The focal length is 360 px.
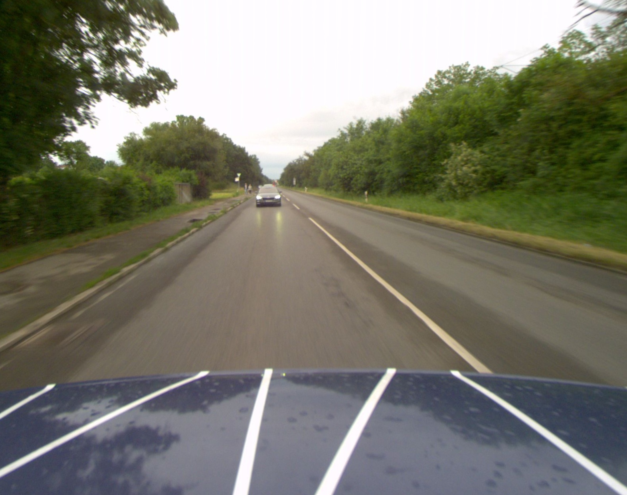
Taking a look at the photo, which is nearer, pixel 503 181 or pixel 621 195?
pixel 621 195

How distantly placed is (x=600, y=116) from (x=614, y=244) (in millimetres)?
8220

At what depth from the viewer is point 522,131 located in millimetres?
16634

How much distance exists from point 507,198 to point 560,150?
8.76ft

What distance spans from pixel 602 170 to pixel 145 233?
15811 mm

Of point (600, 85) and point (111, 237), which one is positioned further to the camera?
point (600, 85)

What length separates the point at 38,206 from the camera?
9.12 metres

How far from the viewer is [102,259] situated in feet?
25.9

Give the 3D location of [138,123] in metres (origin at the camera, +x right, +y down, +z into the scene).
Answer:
(-5.98, -4.16, 11.18)

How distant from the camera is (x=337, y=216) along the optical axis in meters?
18.0

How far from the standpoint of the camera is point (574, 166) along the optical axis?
14.8m

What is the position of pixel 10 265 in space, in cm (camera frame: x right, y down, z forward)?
(-626, 40, 691)

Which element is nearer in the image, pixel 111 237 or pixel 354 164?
pixel 111 237

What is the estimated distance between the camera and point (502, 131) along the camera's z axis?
20.0 metres

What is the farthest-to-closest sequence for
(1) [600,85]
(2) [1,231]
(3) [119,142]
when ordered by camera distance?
(3) [119,142], (1) [600,85], (2) [1,231]

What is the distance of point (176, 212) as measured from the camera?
19.1m

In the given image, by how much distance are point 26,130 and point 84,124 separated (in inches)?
57.2

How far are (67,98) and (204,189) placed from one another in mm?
23444

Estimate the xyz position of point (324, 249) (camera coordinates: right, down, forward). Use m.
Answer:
(0.20, 0.00, 9.09)

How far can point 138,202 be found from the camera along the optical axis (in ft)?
51.1

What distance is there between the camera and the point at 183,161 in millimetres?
31090

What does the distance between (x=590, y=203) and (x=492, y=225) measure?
2867 mm

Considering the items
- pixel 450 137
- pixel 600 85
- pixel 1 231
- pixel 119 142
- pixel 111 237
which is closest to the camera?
pixel 1 231
